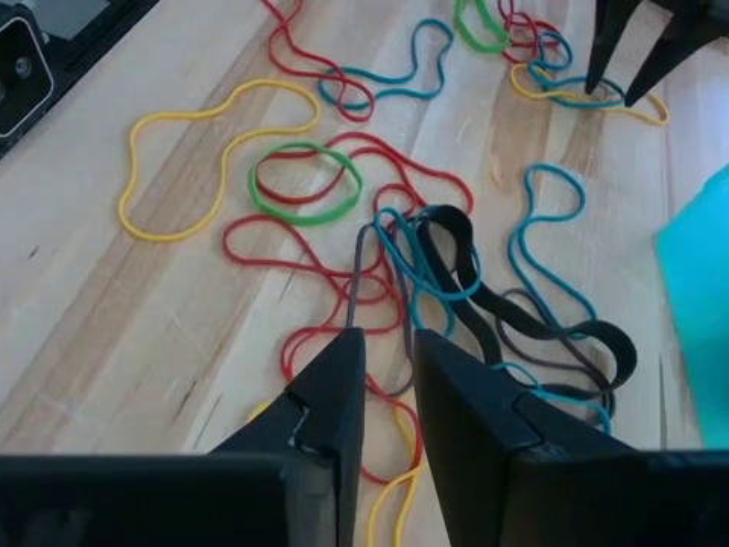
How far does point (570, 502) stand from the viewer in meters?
0.050

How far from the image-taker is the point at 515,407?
0.234ft

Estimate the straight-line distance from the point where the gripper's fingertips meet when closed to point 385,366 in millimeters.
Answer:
129

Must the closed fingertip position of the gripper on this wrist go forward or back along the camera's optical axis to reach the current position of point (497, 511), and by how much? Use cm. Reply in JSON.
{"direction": "back", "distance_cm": 4.2}

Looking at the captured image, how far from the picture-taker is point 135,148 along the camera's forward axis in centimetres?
25.5

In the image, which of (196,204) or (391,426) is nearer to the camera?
(391,426)

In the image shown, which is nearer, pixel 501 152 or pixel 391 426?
pixel 391 426

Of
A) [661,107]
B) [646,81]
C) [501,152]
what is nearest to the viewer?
[501,152]

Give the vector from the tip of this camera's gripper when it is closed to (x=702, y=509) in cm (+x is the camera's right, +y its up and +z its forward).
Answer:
(1.7, 0.1, -7.3)

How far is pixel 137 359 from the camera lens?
0.208 meters

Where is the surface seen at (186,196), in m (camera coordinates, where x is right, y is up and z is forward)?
(-0.091, 0.039, 0.250)

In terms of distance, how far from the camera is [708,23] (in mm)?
321

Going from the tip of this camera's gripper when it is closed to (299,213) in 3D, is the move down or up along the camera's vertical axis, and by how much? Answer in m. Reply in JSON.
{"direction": "up", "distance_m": 0.050}

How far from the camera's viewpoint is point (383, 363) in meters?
0.237

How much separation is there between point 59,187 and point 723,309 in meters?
0.346

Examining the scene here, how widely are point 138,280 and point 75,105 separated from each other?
0.363ft

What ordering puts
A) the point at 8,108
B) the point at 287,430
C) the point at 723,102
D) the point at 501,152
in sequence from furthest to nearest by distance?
1. the point at 723,102
2. the point at 501,152
3. the point at 8,108
4. the point at 287,430

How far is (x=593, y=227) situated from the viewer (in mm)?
320

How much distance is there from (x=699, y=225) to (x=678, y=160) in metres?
0.112

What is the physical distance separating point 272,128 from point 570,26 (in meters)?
0.302

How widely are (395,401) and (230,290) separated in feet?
0.305

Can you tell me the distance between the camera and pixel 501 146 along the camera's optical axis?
333 mm

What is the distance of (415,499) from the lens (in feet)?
0.696

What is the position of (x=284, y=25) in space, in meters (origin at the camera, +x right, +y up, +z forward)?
(-0.054, 0.167, 0.330)

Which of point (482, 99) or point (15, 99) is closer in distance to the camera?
point (15, 99)

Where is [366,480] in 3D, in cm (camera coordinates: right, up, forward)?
(0.1, -8.8, 21.0)

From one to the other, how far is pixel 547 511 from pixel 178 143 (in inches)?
10.22
